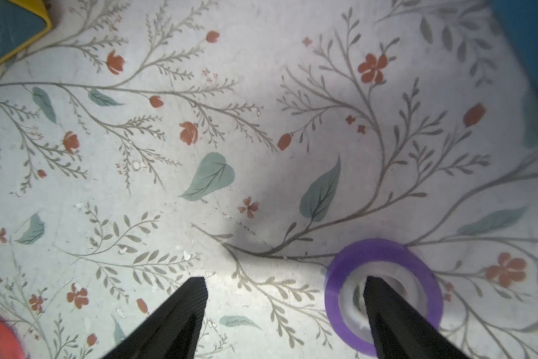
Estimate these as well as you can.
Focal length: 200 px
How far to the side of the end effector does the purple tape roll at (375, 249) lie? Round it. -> 4 centimetres right
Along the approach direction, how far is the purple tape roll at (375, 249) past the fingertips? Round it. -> 1 centimetre
